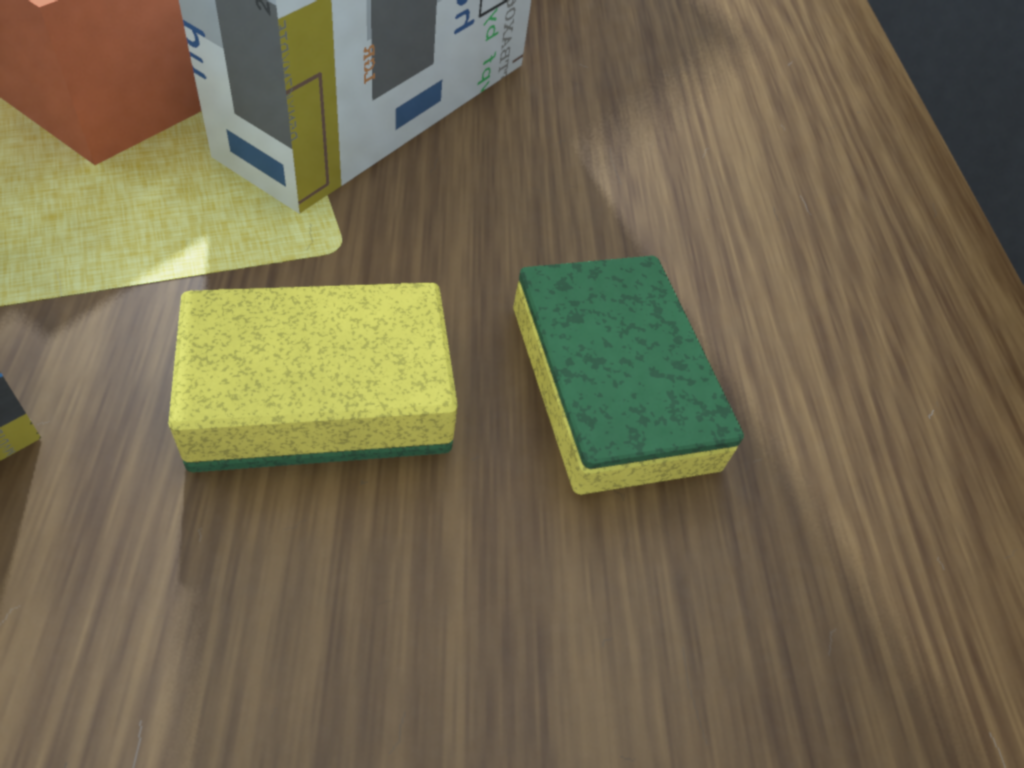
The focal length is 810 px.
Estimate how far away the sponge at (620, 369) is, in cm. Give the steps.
True span ≈ 6.5 cm
Opposite edges: (542, 395), (699, 343)
Span in pixels = sqrt((699 - 542)^2 + (395 - 343)^2) = 165 px
Depth = focal length * true span / span in pixels = 810 * 6.5 / 165 = 31.9 cm
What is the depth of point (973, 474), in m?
0.33
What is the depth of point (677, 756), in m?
0.25
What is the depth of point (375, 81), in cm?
35.9
